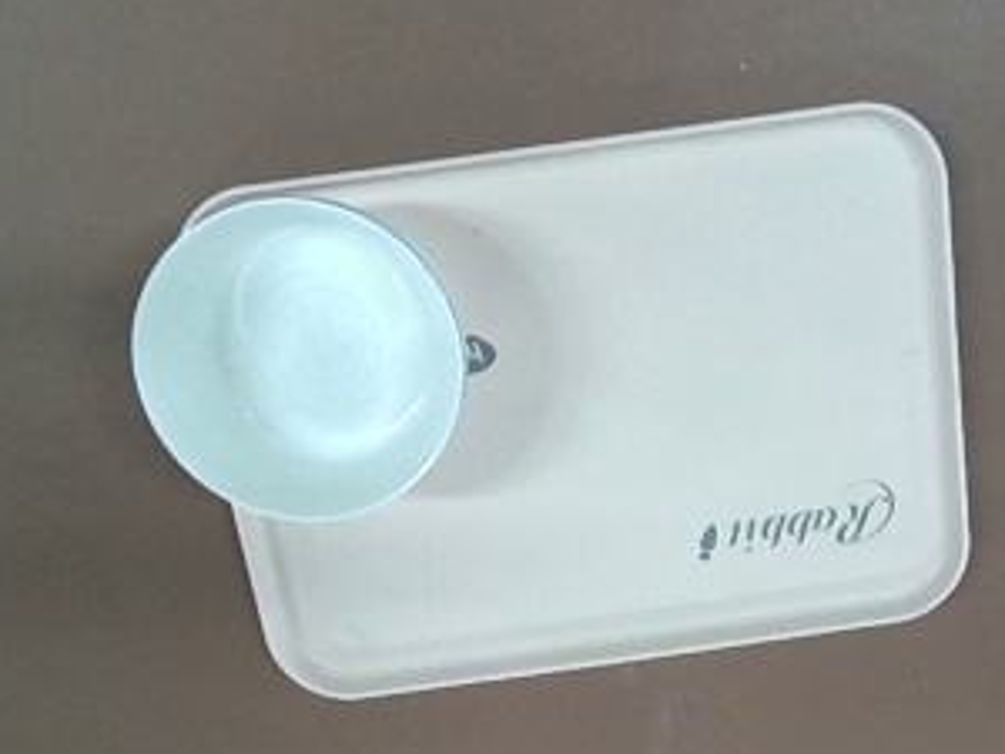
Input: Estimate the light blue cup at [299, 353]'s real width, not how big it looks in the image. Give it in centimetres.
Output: 11.8
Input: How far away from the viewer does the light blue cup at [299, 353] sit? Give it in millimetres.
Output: 511
